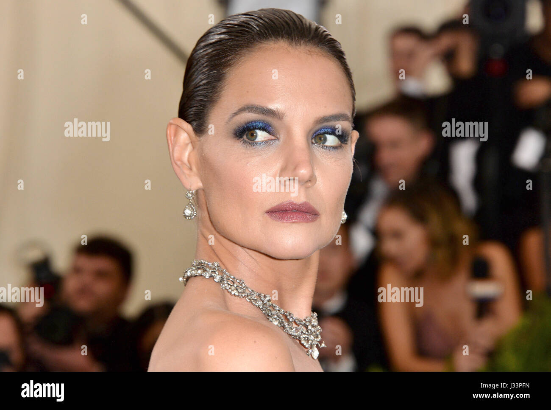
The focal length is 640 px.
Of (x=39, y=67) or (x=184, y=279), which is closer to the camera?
(x=184, y=279)

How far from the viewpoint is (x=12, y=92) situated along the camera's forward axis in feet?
15.7

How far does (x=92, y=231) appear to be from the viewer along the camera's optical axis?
14.9 feet

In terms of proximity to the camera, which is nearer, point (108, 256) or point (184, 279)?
point (184, 279)

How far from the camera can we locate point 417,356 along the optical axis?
3891 millimetres

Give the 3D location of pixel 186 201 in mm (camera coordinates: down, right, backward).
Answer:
(-28, -681, -4895)

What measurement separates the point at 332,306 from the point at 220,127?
266 centimetres

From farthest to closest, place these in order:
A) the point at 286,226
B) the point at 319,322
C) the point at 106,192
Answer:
the point at 106,192, the point at 319,322, the point at 286,226

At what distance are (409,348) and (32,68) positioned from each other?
11.3ft

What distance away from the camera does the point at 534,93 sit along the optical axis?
13.0 feet

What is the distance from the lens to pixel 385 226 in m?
4.06

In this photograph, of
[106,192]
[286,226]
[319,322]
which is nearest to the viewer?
[286,226]

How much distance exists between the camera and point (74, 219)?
192 inches

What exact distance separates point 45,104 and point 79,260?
4.46ft

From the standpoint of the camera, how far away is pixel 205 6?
5.06 m

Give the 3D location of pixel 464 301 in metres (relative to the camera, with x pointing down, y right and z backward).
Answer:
(0.58, 1.14, -3.86)

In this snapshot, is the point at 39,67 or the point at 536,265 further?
the point at 39,67

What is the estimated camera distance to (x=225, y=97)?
4.66 feet

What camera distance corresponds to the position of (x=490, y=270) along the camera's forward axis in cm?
391

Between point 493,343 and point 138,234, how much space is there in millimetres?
2579

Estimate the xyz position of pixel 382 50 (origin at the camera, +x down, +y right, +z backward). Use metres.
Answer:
(-1.25, 0.87, -5.18)

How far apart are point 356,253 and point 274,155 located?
278 centimetres

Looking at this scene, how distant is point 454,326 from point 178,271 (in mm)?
2045
